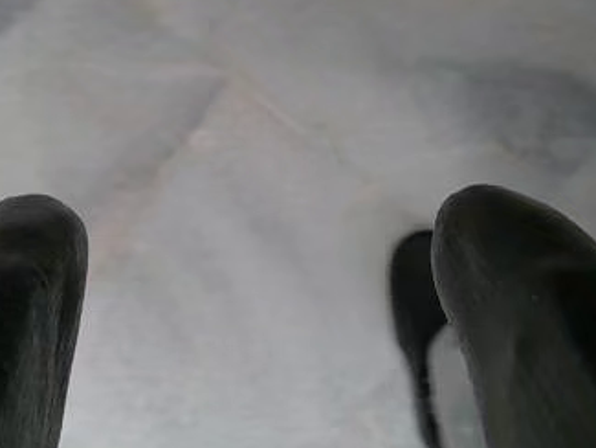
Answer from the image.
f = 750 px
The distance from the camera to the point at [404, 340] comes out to 64.7 cm.
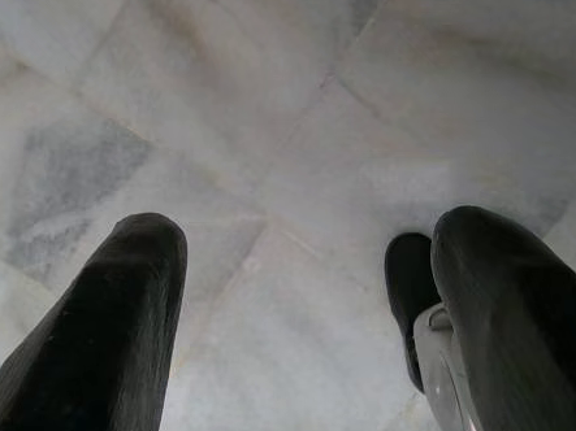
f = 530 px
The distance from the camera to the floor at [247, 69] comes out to 67.6 cm.
